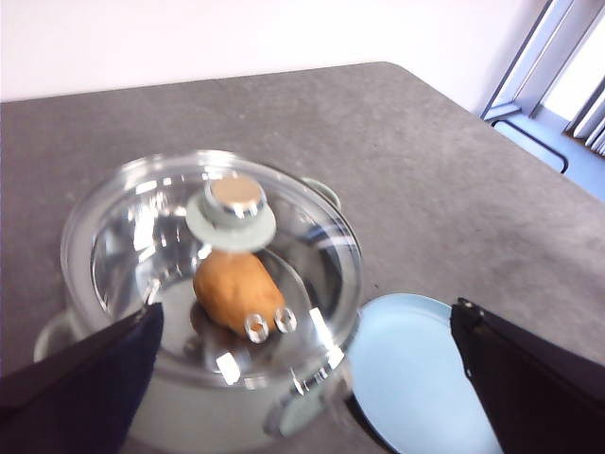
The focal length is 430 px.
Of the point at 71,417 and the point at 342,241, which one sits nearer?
the point at 71,417

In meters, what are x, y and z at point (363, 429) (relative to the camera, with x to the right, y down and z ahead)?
(0.052, 0.195, 0.415)

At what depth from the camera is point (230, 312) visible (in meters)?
0.376

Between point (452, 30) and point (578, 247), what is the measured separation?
0.796 metres

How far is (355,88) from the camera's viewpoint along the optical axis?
3.168 ft

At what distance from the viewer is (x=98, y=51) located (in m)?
0.674

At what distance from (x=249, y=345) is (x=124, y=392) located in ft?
1.021

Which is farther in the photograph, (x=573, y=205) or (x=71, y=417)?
(x=573, y=205)

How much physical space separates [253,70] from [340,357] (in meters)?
0.707

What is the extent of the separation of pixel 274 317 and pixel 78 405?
29.6 centimetres

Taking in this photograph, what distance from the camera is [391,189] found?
0.717 meters

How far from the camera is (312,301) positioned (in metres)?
0.440

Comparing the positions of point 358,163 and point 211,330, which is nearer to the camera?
point 211,330

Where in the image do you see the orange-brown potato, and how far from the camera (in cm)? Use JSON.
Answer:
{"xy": [233, 288], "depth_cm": 37.5}

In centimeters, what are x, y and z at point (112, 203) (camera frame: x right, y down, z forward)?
(-16.5, -2.0, 36.2)

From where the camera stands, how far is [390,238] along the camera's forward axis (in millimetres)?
628

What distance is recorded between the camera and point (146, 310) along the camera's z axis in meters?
0.121

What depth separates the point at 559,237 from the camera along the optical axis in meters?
0.734
